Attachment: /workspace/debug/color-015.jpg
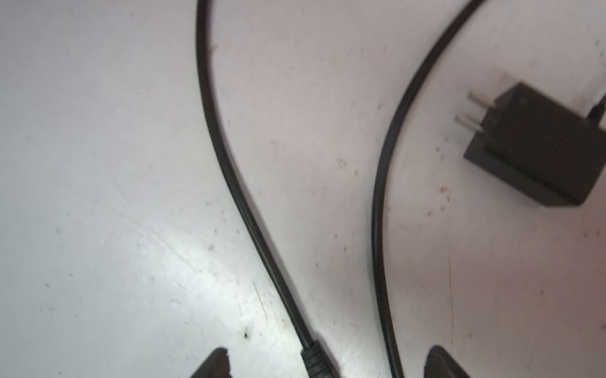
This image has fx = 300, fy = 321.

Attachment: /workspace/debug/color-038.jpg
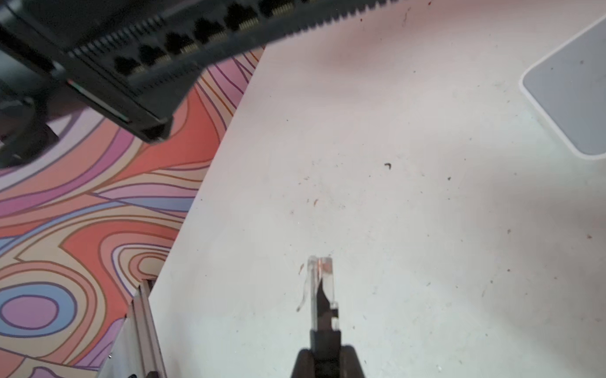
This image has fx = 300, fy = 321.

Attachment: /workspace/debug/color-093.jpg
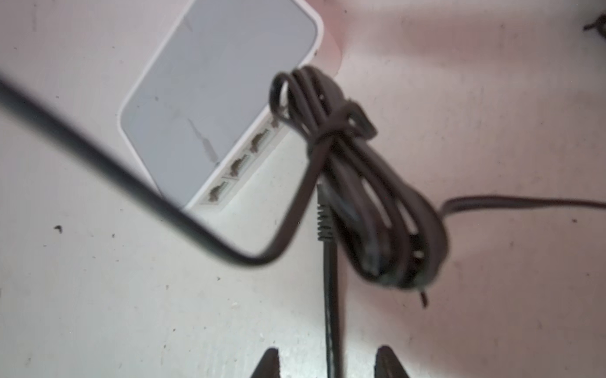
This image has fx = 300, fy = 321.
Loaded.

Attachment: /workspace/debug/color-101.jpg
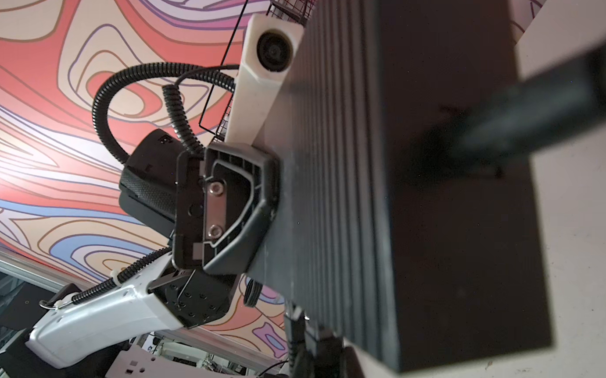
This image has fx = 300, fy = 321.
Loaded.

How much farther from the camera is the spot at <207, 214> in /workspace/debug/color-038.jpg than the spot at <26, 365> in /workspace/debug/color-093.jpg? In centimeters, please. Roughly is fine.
26 cm.
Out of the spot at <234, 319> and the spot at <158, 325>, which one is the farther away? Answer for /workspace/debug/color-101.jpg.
The spot at <234, 319>.
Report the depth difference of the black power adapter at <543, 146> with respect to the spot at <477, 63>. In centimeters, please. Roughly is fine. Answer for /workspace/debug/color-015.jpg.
-3 cm.
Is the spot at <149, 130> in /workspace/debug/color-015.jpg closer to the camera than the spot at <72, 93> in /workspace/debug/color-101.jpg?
Yep.
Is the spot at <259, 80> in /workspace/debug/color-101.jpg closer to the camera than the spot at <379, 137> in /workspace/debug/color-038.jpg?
Yep.
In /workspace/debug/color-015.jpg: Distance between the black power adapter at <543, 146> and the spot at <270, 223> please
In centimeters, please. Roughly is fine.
14 cm.
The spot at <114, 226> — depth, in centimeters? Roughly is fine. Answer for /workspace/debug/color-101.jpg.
68 cm.
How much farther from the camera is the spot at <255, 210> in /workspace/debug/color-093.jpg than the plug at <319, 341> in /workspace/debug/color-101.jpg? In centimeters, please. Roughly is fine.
6 cm.
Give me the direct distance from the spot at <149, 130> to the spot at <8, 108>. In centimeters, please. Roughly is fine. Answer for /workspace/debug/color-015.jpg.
9 cm.
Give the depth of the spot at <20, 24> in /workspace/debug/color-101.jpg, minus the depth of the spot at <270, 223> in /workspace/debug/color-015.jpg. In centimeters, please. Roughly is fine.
39 cm.
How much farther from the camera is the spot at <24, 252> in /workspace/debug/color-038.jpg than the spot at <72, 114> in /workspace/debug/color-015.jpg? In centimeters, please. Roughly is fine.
31 cm.
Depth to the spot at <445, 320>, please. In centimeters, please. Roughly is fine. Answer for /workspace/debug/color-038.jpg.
18 cm.
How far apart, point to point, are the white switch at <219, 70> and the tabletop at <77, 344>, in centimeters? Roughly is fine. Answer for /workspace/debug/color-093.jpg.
19 cm.
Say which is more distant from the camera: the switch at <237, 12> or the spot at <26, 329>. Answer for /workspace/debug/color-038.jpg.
The spot at <26, 329>.
